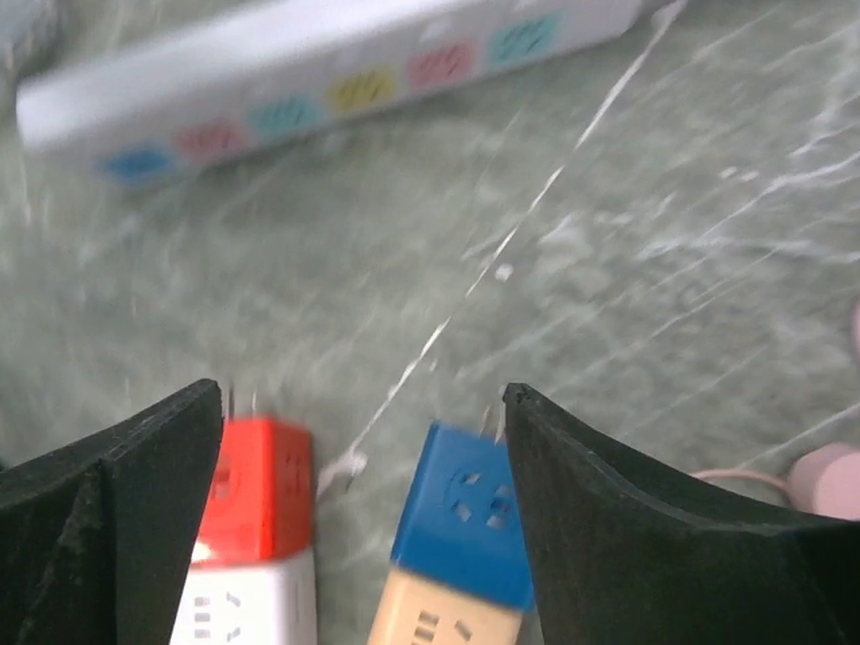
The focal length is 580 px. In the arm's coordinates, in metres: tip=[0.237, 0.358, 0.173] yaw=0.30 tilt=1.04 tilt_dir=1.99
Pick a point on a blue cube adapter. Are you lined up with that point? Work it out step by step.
Blue cube adapter: pixel (468, 518)
Spot straight below the gripper: (432, 403)
Error right in the image ≈ 0.020 m
Error up in the image ≈ -0.046 m
Image right, in the arm's axes = (cos(yaw), sin(yaw)) = (cos(0.30), sin(0.30)) = (0.955, 0.296)
Image up, in the arm's axes = (-sin(yaw), cos(yaw)) = (-0.296, 0.955)
Move = error right * image right + error up * image up = 0.020 * (0.955, 0.296) + (-0.046) * (-0.296, 0.955) = (0.033, -0.038) m
Goal = tip + move = (0.237, 0.358) + (0.033, -0.038) = (0.270, 0.320) m
Distance to move = sqrt(0.033^2 + (-0.038)^2) = 0.050 m
Lined up (within 0.02 m)? 0.050 >= 0.02, so no
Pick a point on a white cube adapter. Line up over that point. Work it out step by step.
White cube adapter: pixel (239, 605)
Spot straight below the gripper: (432, 403)
Error right in the image ≈ -0.076 m
Error up in the image ≈ -0.086 m
Image right, in the arm's axes = (cos(yaw), sin(yaw)) = (cos(0.30), sin(0.30)) = (0.955, 0.296)
Image up, in the arm's axes = (-sin(yaw), cos(yaw)) = (-0.296, 0.955)
Move = error right * image right + error up * image up = -0.076 * (0.955, 0.296) + (-0.086) * (-0.296, 0.955) = (-0.047, -0.105) m
Goal = tip + move = (0.237, 0.358) + (-0.047, -0.105) = (0.190, 0.253) m
Distance to move = sqrt((-0.047)^2 + (-0.105)^2) = 0.115 m
Lined up already (within 0.02 m)? 0.115 >= 0.02, so no
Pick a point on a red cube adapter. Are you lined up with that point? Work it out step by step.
Red cube adapter: pixel (260, 491)
Spot straight below the gripper: (432, 403)
Error right in the image ≈ -0.066 m
Error up in the image ≈ -0.038 m
Image right, in the arm's axes = (cos(yaw), sin(yaw)) = (cos(0.30), sin(0.30)) = (0.955, 0.296)
Image up, in the arm's axes = (-sin(yaw), cos(yaw)) = (-0.296, 0.955)
Move = error right * image right + error up * image up = -0.066 * (0.955, 0.296) + (-0.038) * (-0.296, 0.955) = (-0.052, -0.056) m
Goal = tip + move = (0.237, 0.358) + (-0.052, -0.056) = (0.185, 0.302) m
Distance to move = sqrt((-0.052)^2 + (-0.056)^2) = 0.076 m
Lined up (within 0.02 m)? 0.076 >= 0.02, so no
